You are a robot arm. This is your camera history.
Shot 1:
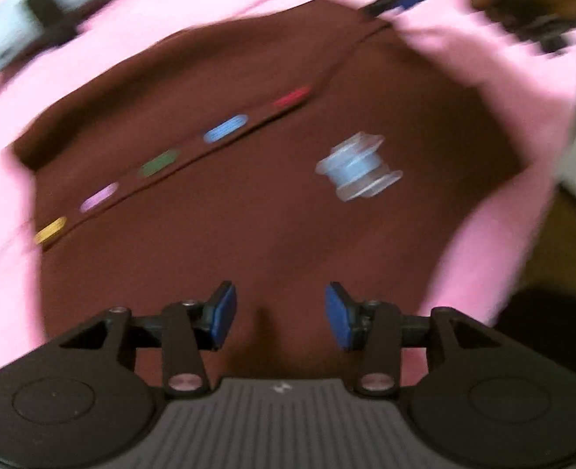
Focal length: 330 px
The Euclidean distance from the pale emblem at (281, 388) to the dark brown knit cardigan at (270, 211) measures 195 mm.
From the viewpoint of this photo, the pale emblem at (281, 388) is 63 mm away.
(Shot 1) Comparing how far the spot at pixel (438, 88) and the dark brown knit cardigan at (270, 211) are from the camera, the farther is the spot at pixel (438, 88).
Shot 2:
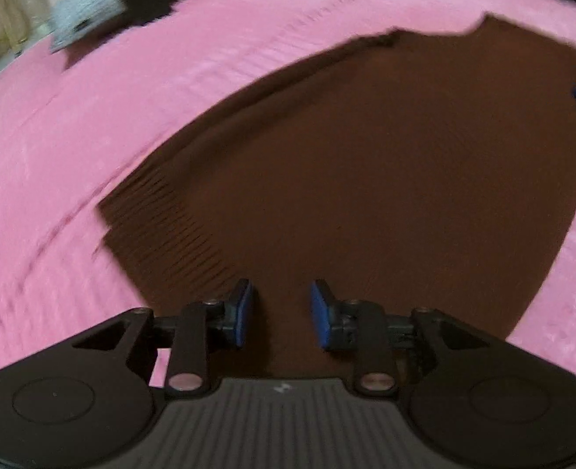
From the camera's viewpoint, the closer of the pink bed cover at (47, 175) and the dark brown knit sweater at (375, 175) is the dark brown knit sweater.
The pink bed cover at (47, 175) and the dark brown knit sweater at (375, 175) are 326 mm apart.
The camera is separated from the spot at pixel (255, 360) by 149 mm.
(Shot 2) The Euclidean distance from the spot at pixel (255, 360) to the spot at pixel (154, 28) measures 564 mm.
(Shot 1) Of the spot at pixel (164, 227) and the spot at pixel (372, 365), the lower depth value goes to the spot at pixel (372, 365).
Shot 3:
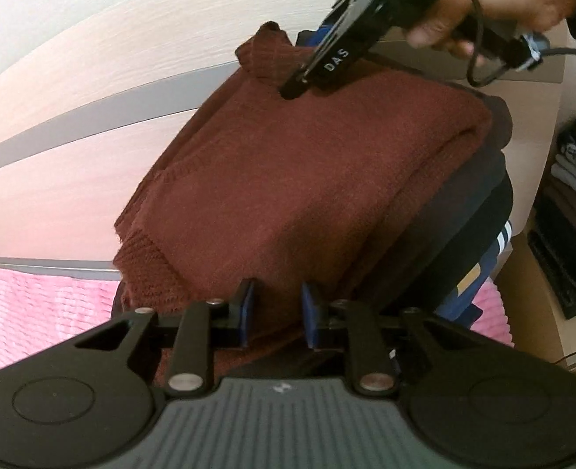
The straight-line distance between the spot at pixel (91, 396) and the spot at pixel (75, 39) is 468 mm.
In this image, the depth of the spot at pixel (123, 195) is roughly 523 mm.
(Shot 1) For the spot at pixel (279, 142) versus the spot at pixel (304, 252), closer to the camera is the spot at pixel (304, 252).
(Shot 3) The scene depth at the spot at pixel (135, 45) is 327 mm.
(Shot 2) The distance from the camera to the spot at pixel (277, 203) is 190 mm.
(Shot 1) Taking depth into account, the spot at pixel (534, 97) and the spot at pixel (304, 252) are 347 mm apart.
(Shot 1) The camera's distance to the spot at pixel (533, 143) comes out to 260 mm.
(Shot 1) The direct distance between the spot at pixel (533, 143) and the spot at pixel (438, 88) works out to 119 mm.
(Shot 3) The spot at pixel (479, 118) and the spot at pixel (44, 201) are 740 mm apart.
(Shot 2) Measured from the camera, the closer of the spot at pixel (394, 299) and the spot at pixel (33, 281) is the spot at pixel (394, 299).
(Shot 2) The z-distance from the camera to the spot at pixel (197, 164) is 212 mm.
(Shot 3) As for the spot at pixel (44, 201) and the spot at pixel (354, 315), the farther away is the spot at pixel (44, 201).
